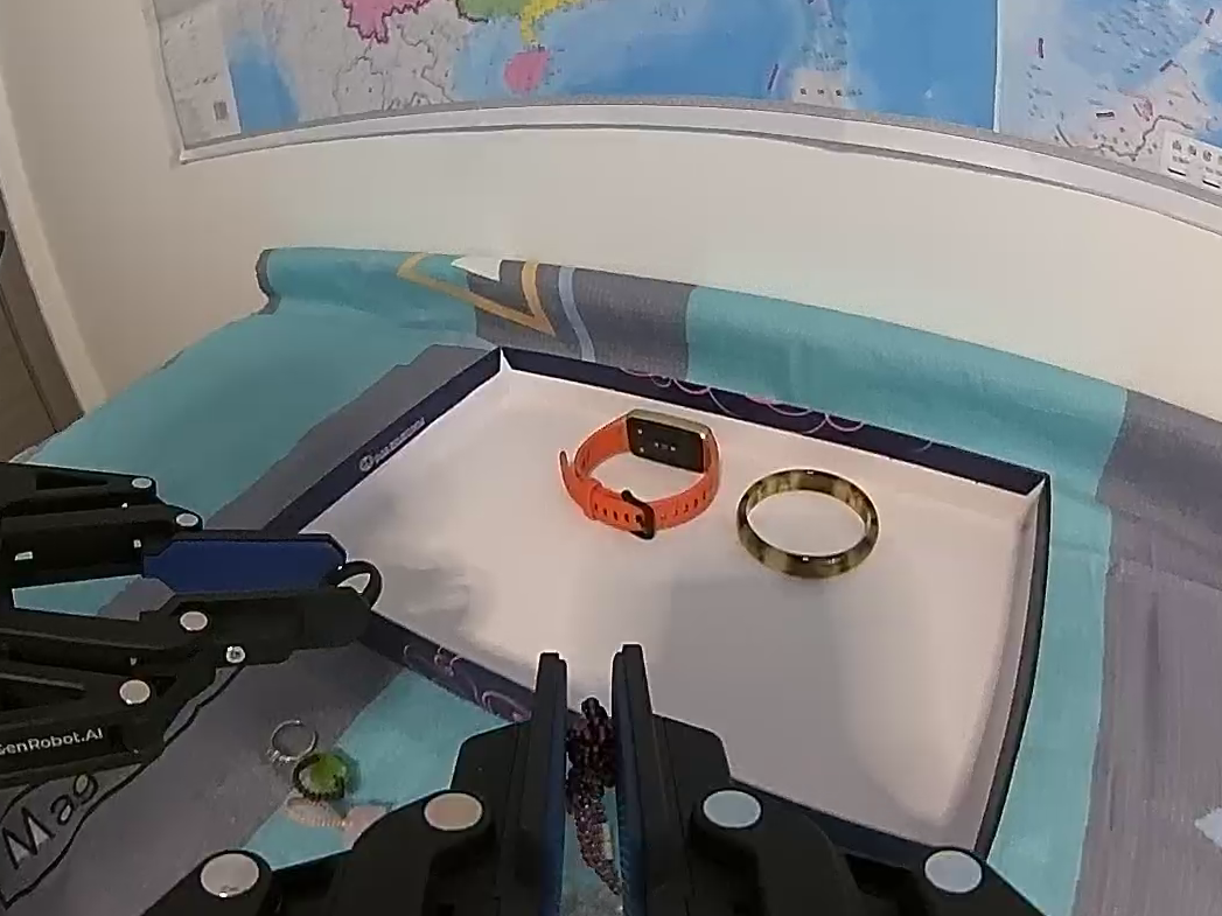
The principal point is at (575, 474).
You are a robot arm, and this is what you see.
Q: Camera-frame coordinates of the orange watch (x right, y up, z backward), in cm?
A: (3.3, 2.9, -33.9)
